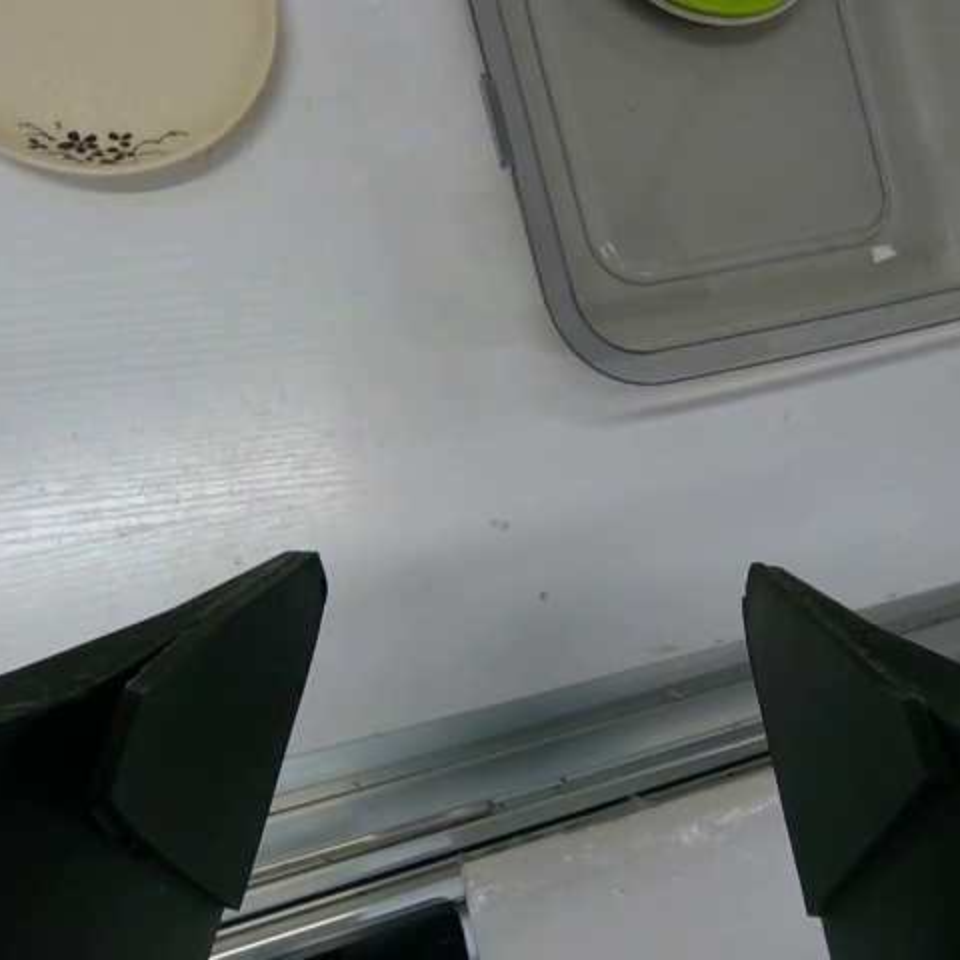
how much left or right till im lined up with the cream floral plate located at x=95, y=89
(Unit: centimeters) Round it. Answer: Looks like 20 centimeters to the left.
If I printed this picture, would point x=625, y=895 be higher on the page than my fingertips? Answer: No.
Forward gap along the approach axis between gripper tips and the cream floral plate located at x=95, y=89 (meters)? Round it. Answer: Looks like 0.26 meters.
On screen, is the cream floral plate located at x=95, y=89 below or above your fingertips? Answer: In the picture, the cream floral plate located at x=95, y=89 is above the fingertips.
